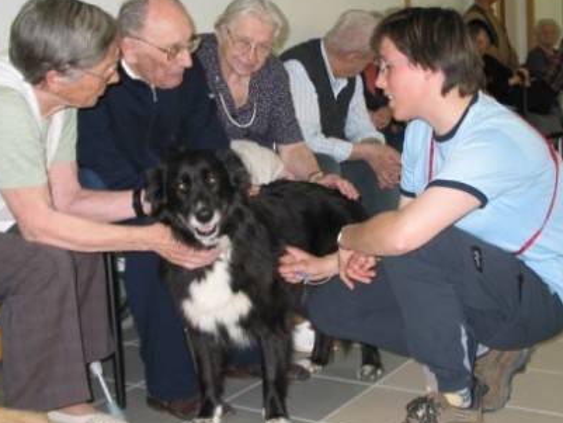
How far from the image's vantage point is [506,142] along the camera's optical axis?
74.5 inches

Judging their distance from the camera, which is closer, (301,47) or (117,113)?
(117,113)

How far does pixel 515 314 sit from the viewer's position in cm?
202

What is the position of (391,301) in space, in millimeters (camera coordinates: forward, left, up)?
(2236, -291, -238)

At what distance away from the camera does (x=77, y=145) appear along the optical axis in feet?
8.25

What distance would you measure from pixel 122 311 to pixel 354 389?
89 centimetres

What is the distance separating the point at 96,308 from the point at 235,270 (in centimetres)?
38

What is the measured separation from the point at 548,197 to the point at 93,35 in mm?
1154

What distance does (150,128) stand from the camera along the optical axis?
263cm

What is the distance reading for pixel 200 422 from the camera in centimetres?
233

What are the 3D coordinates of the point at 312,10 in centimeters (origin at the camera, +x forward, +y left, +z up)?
(466, -17, 112)

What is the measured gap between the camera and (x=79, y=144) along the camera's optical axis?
251 centimetres

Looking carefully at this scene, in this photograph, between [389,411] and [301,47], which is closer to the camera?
[389,411]

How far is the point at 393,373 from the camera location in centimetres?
274

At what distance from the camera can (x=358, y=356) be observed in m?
2.96

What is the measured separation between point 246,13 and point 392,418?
1.44 m

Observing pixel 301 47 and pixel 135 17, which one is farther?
pixel 301 47

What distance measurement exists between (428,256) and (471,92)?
400 mm

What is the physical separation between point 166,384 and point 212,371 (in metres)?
0.18

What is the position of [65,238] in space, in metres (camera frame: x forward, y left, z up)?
(2.02, 0.52, -0.06)

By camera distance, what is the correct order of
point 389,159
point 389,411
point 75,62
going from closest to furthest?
point 75,62
point 389,411
point 389,159

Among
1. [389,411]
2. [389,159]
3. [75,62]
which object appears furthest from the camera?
[389,159]

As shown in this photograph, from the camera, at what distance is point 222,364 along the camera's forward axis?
7.98 ft
